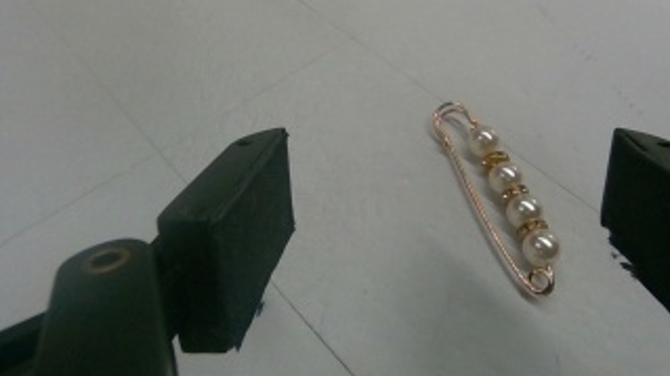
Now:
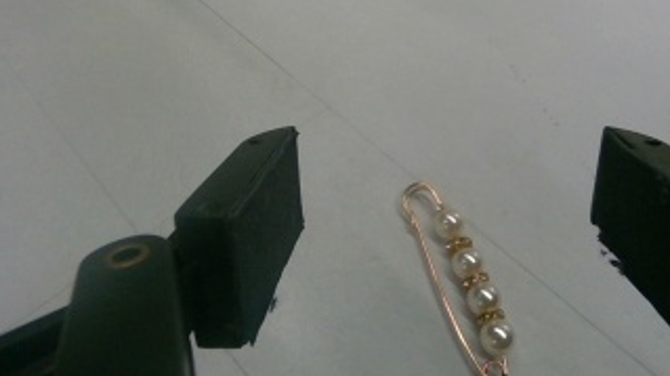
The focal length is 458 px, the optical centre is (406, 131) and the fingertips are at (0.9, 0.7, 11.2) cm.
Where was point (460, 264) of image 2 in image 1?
[497, 178]
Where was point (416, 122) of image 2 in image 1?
[445, 52]
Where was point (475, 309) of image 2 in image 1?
[516, 222]
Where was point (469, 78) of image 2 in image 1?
[496, 16]
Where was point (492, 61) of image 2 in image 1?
[519, 2]
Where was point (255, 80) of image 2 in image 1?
[276, 13]
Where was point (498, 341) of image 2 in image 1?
[543, 250]
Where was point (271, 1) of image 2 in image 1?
out of view
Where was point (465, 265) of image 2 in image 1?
[503, 179]
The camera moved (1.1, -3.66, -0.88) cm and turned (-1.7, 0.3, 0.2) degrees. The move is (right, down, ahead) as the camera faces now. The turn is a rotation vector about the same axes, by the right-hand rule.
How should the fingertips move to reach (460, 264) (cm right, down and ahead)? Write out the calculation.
In image 1: (497, 178)
Lens distortion: small
With the camera's turn undone = (497, 178) rotated by (1.7, -0.3, -0.2) degrees = (494, 164)
Shift in y = 164 - 264 = -100 px
Pixels from centre = 164 - 131 = 33 px
Depth = (focal length * move down - pixels from centre * move ahead) / shift = (458 * (-3.66) - 33 * (-0.88)) / (-100) = (-1676.28 - (-29.04)) / (-100) = -1647.24 / (-100) = 16.5 cm
Right of the camera = (x - centre x) * depth / focal length = (460 - 406) * 16.5 / 458 = 1.9 cm
Down from the camera = (y - centre y) * depth / focal length = (264 - 131) * 16.5 / 458 = 4.8 cm
Offset = (right, down, depth) - fingertips = (1.9, 4.8, 16.5) - (0.9, 0.7, 11.2) = (1.0, 4.1, 5.3) cm
Between the fingers? no
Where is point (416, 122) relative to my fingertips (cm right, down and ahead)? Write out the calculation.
In image 1: (445, 52)
Lens distortion: small
With the camera's turn undone = (445, 52) rotated by (1.7, -0.3, -0.2) degrees = (442, 38)
Shift in y = 38 - 122 = -84 px
Pixels from centre = 38 - 131 = -93 px
Depth = (focal length * move down - pixels from centre * move ahead) / shift = (458 * (-3.66) - (-93) * (-0.88)) / (-84) = (-1676.28 - 81.84) / (-84) = -1758.12 / (-84) = 20.9 cm
Right of the camera = (x - centre x) * depth / focal length = (416 - 406) * 20.9 / 458 = 0.5 cm
Down from the camera = (y - centre y) * depth / focal length = (122 - 131) * 20.9 / 458 = -0.4 cm
Offset = (right, down, depth) - fingertips = (0.5, -0.4, 20.9) - (0.9, 0.7, 11.2) = (-0.4, -1.1, 9.7) cm
Between the fingers? no
